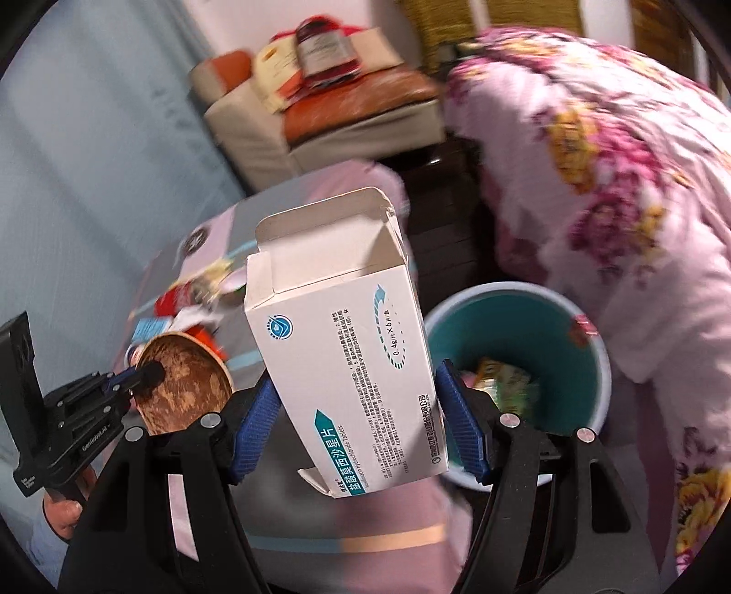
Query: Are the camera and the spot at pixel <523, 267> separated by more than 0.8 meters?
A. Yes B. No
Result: B
